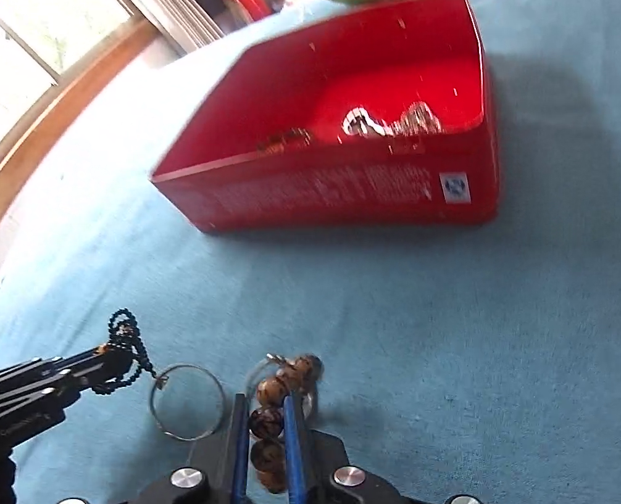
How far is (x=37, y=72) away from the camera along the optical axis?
50.87 inches

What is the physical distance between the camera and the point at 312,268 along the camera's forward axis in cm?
24.1

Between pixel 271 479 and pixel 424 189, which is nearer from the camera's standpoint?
pixel 271 479

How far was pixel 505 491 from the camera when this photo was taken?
0.401 feet

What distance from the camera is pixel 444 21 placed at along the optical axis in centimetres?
29.9

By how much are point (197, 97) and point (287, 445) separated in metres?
0.59

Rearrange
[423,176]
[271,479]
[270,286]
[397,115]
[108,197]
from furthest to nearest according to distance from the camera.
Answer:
[108,197] → [397,115] → [270,286] → [423,176] → [271,479]

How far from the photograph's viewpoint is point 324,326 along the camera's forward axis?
0.696 ft

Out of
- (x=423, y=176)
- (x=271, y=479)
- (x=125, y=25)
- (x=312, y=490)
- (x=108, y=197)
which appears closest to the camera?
(x=312, y=490)

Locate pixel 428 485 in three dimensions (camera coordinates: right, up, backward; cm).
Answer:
(5.6, -10.0, -13.9)

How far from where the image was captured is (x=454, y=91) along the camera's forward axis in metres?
0.29

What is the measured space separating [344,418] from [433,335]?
61 millimetres

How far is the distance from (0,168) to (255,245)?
147.4 cm

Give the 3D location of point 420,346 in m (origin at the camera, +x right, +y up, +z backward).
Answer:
(0.056, -0.046, -0.181)

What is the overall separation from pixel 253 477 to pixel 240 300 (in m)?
0.12

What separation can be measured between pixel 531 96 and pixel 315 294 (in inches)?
9.28

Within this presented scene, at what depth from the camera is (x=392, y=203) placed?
0.718ft

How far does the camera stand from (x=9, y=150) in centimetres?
118.0

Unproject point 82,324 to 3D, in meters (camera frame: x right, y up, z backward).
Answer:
(-0.231, -0.069, -0.331)

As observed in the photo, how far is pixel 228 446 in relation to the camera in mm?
85

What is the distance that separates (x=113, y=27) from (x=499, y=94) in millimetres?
2148

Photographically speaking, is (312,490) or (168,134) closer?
(312,490)

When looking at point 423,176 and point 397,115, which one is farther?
point 397,115
